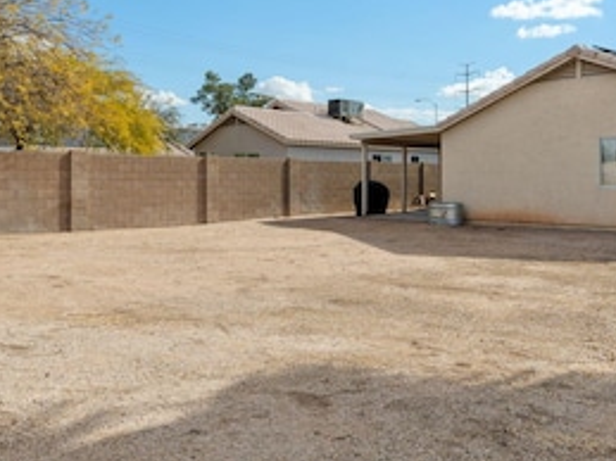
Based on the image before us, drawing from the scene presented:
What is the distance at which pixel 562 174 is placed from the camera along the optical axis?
15286 mm

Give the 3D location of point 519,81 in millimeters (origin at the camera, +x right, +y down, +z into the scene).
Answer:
(4979, -3518, 15647)

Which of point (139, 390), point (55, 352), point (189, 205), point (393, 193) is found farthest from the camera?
point (393, 193)

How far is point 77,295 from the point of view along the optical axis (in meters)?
7.72

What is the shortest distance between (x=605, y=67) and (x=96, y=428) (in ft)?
45.3

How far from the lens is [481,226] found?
1636cm

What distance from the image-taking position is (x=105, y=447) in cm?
345

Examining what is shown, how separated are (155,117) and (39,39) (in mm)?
5034

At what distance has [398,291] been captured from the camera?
8.02m

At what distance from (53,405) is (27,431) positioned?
15.4 inches

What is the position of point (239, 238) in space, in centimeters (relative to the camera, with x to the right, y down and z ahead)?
(-144, 12, 1466)

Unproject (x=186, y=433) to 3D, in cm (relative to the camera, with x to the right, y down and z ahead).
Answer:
(-61, 101, 362)

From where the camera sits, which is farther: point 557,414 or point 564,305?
point 564,305

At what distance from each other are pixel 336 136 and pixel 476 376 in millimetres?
27181

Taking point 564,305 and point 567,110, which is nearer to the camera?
point 564,305

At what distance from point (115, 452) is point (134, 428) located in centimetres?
30

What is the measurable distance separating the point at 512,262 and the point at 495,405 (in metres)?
6.70

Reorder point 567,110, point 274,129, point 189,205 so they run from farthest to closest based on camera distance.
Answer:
point 274,129
point 189,205
point 567,110

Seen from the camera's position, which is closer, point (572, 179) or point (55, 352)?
point (55, 352)

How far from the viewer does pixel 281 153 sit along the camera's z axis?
30.0 m

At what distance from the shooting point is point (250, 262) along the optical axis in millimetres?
10731

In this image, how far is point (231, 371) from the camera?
15.6 ft

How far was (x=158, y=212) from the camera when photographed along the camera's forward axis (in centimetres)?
1782
